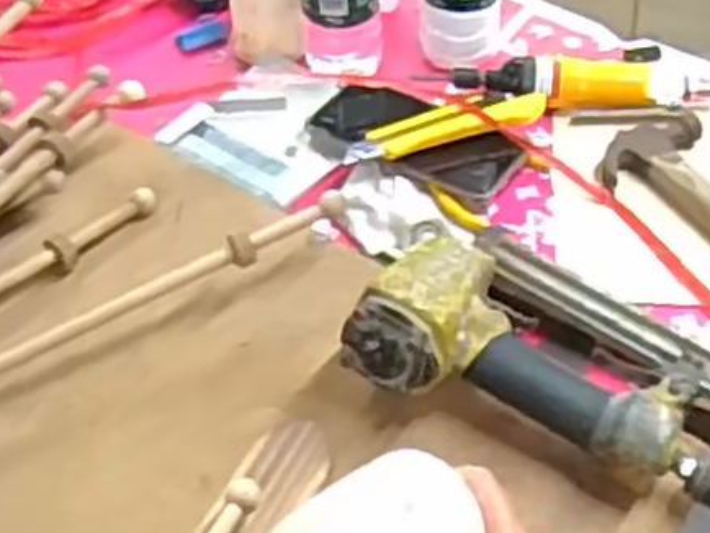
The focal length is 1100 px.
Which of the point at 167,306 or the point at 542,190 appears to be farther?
the point at 542,190

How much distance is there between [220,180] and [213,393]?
0.180 m

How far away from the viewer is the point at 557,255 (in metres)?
0.758

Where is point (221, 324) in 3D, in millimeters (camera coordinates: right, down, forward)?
(-84, 36, 703)

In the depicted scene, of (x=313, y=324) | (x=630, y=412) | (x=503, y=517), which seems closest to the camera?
(x=503, y=517)

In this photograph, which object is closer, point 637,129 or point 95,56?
point 637,129

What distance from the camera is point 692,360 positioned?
664 mm

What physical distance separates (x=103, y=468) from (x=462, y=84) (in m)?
0.388

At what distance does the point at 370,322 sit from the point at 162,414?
140 millimetres

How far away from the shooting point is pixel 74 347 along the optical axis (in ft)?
2.275

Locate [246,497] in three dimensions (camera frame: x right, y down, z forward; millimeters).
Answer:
(-57, 122, 597)

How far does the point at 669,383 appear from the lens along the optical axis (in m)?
0.645

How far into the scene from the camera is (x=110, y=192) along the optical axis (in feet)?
2.523

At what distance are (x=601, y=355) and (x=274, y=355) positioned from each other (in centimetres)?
20.0

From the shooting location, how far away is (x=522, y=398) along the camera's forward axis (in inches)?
24.86

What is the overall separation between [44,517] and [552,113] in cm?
45.6

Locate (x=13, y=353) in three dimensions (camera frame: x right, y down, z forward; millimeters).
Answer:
(-209, 53, 693)

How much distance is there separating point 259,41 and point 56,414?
340mm

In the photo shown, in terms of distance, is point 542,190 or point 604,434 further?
point 542,190

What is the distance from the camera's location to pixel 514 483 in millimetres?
635

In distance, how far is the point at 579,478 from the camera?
0.628 m

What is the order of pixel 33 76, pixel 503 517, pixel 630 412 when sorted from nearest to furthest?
pixel 503 517, pixel 630 412, pixel 33 76

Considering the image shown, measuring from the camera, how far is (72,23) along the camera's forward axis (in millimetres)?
902
